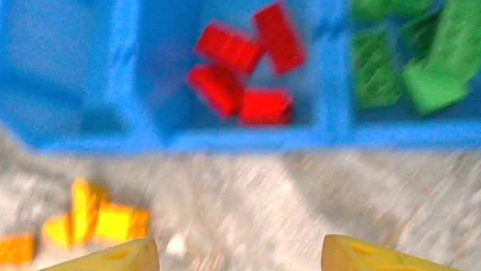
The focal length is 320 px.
> If this photo is mirrored horizontally, which side of the green plastic brick located at <376, 81> will the red lego located at <272, 21> be on, right or left?
right
> Which way, right or left in the camera view, would the red lego located at <272, 21> need to slide to close the horizontal gap with the green plastic brick located at <376, 81>?
right
